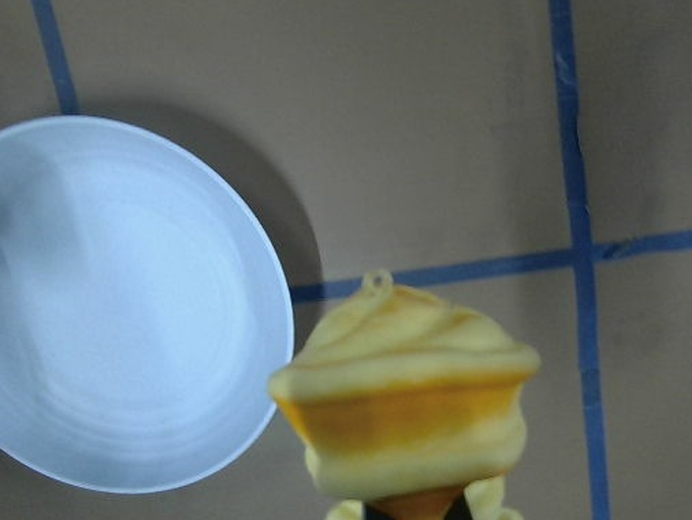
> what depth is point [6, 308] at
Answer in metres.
0.354 m
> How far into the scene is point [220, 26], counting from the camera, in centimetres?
31.0 cm
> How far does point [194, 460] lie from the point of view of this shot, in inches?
13.7 in
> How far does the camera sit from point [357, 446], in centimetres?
13.1 cm
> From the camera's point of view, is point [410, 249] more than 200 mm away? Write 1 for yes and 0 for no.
1
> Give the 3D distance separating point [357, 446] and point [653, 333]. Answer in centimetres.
25.0 cm
